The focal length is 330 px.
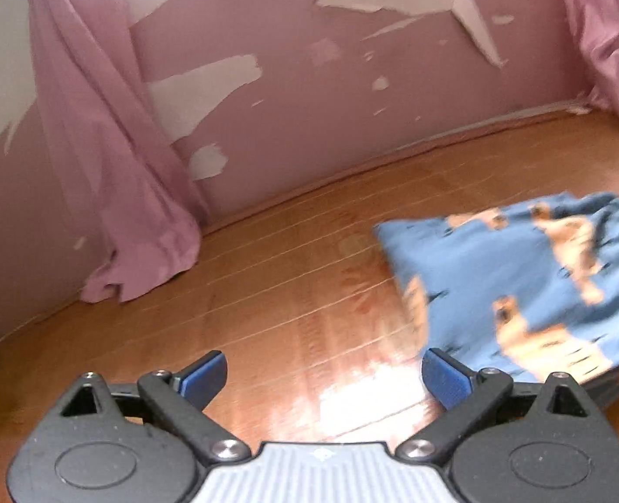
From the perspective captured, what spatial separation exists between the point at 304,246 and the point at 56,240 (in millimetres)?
584

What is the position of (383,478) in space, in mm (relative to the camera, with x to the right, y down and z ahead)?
(13, 41, 47)

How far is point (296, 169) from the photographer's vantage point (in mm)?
570

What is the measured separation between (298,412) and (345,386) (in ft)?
0.113

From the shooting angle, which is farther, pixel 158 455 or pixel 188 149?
pixel 188 149

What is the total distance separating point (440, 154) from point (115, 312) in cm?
54.4

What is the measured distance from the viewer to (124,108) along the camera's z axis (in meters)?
0.425

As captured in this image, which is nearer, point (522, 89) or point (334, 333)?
point (334, 333)

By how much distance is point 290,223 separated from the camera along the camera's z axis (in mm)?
431

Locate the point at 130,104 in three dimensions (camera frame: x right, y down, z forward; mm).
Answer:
(-291, -243, 427)

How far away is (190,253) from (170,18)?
42.2cm

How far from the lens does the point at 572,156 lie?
0.331m

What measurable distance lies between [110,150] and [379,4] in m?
0.521

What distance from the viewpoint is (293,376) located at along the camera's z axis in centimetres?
21.5

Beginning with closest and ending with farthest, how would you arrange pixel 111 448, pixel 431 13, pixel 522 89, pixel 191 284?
1. pixel 111 448
2. pixel 191 284
3. pixel 431 13
4. pixel 522 89

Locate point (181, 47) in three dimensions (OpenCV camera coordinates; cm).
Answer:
(-22.5, -35.7, 44.8)

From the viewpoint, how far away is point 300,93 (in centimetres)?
51.2

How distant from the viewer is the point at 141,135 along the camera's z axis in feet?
1.501

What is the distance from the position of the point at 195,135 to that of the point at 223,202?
0.450ft

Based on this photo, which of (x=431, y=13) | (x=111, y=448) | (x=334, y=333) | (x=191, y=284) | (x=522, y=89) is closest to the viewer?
(x=111, y=448)

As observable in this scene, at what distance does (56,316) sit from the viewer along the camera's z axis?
1.634 feet

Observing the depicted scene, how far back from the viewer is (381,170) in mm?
476
